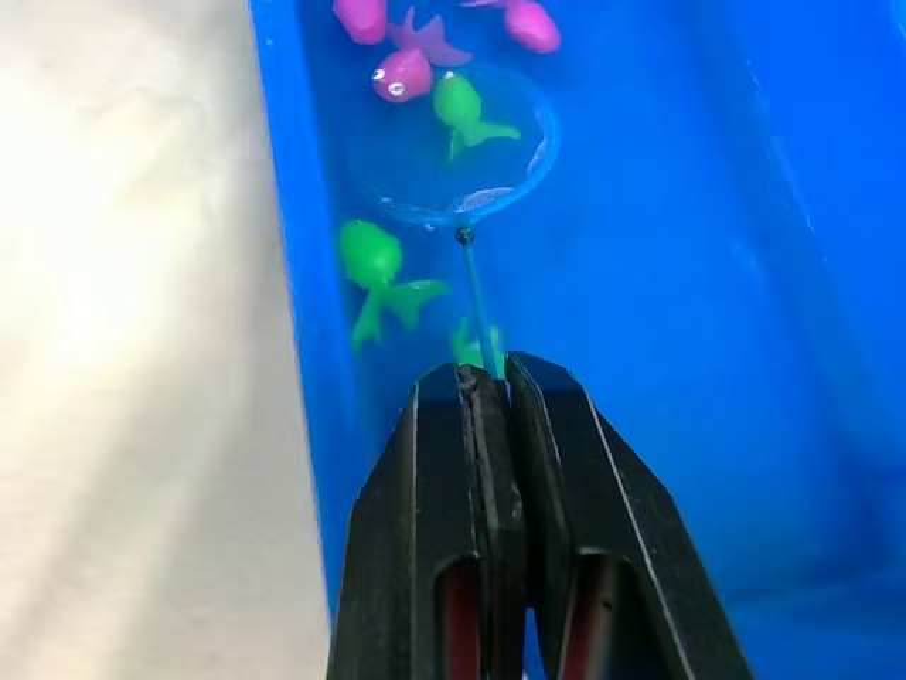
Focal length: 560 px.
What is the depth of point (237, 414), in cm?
18.8
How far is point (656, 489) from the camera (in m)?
0.063
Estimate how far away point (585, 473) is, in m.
0.063
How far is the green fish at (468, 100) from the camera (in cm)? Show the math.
Actual span: about 2.3 cm
Edge pixels: (460, 74), (482, 142)
Apparent span = sqrt((482 - 460)^2 + (142 - 74)^2) = 71 px
Depth = focal length * actual span / apparent span = 560 * 2.3 / 71 = 18.1 cm
